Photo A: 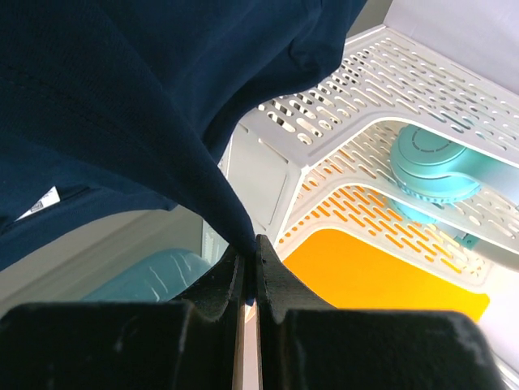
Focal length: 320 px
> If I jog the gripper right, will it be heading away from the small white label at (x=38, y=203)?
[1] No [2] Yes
2
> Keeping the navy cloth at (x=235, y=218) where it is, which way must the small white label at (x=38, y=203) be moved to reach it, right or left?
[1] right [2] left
1
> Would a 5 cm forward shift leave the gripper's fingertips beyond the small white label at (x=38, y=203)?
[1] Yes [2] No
1
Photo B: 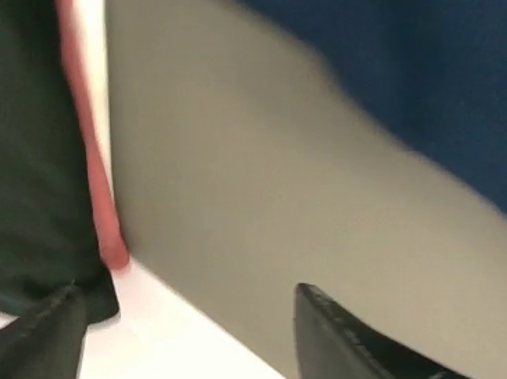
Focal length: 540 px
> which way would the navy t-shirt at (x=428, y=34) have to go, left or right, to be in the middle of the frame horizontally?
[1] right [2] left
2
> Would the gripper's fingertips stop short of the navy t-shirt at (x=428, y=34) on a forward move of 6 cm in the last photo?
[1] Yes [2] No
1
